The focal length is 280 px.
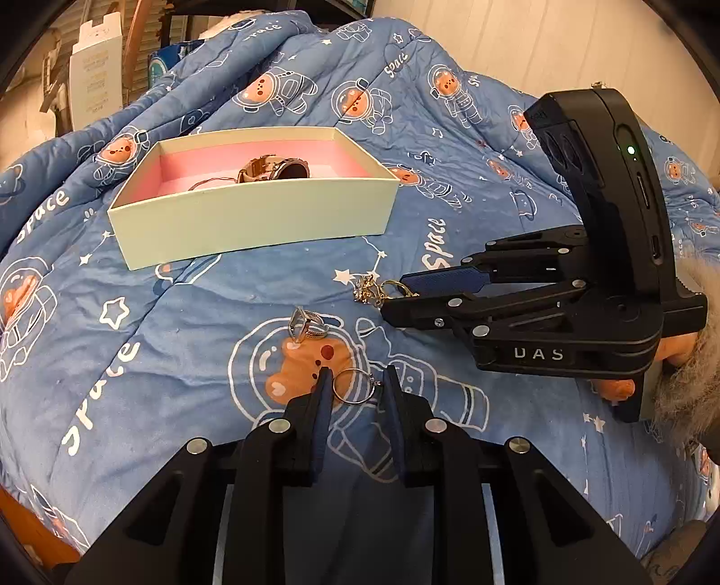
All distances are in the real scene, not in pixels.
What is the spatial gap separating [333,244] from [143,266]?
137mm

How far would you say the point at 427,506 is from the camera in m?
0.086

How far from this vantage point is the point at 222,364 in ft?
0.382

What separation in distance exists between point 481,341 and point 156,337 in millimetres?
156

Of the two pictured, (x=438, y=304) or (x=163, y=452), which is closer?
(x=163, y=452)

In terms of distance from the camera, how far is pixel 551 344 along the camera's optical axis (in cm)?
7.8

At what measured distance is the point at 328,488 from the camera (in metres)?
0.088

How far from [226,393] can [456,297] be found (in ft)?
0.387

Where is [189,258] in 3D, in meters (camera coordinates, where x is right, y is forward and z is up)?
(-0.114, 0.158, 0.030)

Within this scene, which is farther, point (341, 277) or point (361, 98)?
point (361, 98)

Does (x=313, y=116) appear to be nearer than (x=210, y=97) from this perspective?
No

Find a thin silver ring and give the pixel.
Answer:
(356,386)

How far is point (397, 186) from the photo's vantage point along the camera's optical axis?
0.605 ft

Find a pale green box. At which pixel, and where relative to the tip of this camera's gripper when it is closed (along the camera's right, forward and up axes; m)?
[252,221], offset (-0.068, 0.030, 0.087)

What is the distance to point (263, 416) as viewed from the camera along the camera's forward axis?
0.104 meters

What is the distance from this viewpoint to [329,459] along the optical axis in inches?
3.81

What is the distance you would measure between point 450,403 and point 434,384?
0.043 ft

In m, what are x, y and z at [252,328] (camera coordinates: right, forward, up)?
(-0.055, 0.134, -0.013)

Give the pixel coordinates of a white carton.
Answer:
(95, 68)

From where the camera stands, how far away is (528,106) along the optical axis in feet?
1.361

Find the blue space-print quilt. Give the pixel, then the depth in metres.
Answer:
[225,315], 0.136 metres
